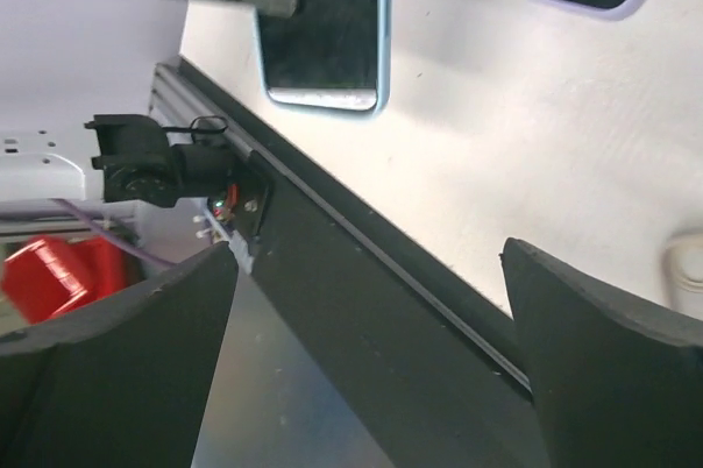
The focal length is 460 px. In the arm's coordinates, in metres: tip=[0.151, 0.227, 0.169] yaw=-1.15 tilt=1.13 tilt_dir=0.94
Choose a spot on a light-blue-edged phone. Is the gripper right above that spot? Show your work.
Light-blue-edged phone: at (324, 57)
Going straight down, the gripper lands at: (573, 228)
Gap right in the image ≈ -0.077 m
Gap up in the image ≈ 0.090 m
Image right, in the arm's axes = (cos(yaw), sin(yaw)) = (cos(-1.15), sin(-1.15)) = (0.408, -0.913)
Image up, in the arm's axes = (-sin(yaw), cos(yaw)) = (0.913, 0.408)
Move = gap right * image right + gap up * image up = -0.077 * (0.408, -0.913) + 0.090 * (0.913, 0.408) = (0.051, 0.107) m
Target = tip + move = (0.151, 0.227) + (0.051, 0.107) = (0.202, 0.334) m
Length of the move = sqrt(0.051^2 + 0.107^2) = 0.119 m
Lined up (within 0.02 m)? 0.119 >= 0.02, so no
